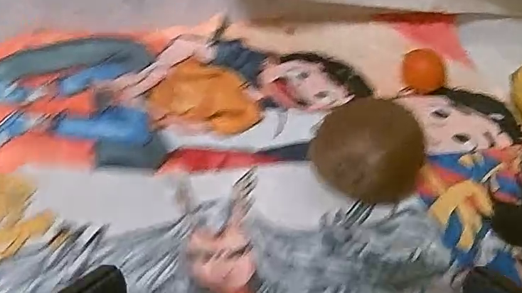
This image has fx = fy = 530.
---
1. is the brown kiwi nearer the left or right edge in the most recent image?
right
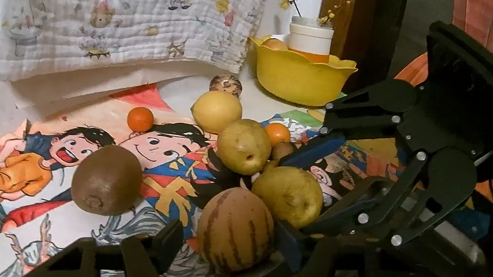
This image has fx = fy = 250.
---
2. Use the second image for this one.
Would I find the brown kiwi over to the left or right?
left
